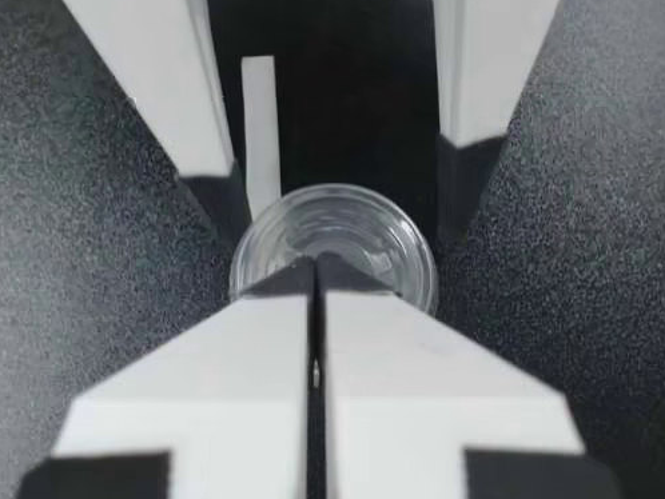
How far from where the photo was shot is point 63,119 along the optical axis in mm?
228

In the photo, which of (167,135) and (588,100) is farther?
(588,100)

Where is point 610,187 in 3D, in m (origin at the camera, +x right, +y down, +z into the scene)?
(0.072, -0.016, 0.223)

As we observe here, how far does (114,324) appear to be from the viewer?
0.700 feet

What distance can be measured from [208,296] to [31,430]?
54 millimetres

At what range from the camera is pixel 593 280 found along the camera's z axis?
216 millimetres

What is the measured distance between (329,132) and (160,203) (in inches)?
1.89

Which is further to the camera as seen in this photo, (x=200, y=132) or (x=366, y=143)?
(x=366, y=143)

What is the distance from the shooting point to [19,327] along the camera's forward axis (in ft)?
0.70

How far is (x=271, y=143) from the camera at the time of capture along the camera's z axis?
0.22 meters

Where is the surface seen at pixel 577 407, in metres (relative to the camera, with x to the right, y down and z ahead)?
(0.059, 0.038, 0.207)

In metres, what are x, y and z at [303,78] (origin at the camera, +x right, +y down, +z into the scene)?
(-0.008, -0.046, 0.229)

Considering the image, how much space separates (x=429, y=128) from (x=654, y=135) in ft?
0.20

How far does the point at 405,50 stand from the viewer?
0.23 meters

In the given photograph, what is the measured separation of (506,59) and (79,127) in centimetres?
13.0

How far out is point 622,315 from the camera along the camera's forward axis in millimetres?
213

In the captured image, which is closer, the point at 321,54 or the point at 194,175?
the point at 194,175

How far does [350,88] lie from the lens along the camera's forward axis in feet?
0.75

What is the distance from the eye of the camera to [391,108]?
22.6 centimetres

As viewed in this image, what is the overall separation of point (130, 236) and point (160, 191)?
0.047 ft

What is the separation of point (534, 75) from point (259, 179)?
7.9 cm
